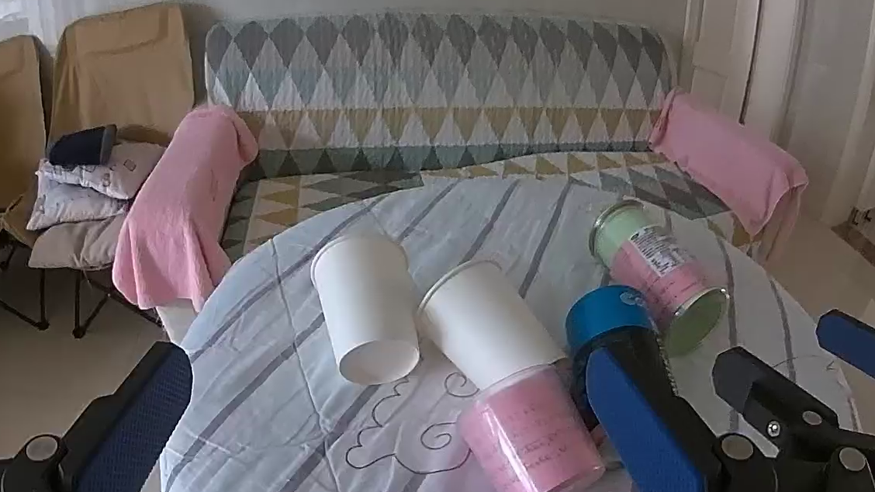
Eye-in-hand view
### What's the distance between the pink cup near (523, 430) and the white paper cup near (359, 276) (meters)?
0.149 meters

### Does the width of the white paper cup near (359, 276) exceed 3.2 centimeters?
yes

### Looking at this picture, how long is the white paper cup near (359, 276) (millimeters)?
103 millimeters

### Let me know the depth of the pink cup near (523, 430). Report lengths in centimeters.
21.3 centimeters

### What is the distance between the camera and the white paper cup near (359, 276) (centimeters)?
31.6 centimeters

